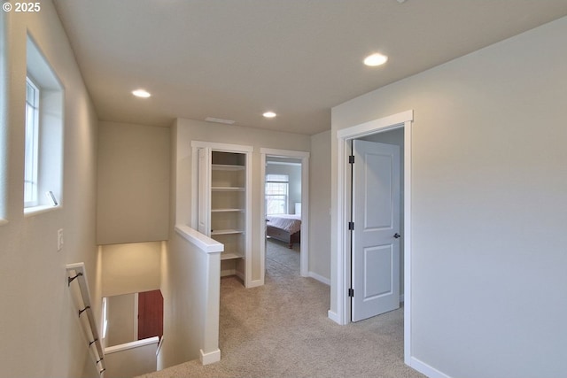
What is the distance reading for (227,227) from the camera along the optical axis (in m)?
4.78

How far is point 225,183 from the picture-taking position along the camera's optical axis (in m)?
4.82

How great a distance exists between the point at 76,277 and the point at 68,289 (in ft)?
0.32

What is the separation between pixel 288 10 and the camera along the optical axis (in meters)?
1.56

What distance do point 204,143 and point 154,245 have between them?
256 centimetres

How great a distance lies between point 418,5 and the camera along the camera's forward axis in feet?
4.97

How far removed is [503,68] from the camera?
1.84m

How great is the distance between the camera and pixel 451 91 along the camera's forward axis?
83.7 inches

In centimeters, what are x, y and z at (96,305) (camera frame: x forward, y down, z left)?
(403, 168, 269)

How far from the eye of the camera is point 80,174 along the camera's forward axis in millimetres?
2611

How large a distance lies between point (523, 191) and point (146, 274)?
224 inches

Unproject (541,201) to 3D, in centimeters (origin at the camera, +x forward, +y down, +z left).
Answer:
(168, 7, -155)

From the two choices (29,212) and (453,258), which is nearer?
(29,212)

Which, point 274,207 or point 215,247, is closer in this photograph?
point 215,247

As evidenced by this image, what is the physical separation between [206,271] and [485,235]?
2165mm

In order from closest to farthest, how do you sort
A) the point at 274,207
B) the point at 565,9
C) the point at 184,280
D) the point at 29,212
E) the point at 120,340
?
the point at 29,212, the point at 565,9, the point at 184,280, the point at 120,340, the point at 274,207

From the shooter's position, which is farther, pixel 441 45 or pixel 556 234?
pixel 441 45

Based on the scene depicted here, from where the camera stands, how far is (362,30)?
175cm

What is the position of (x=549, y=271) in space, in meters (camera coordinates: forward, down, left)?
(1.64, 0.48, -1.56)

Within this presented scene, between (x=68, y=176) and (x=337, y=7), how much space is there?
2.16 m

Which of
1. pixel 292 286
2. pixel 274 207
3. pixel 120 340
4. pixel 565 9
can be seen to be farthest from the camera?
pixel 274 207

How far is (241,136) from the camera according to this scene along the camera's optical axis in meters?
4.35

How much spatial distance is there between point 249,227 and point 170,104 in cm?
209
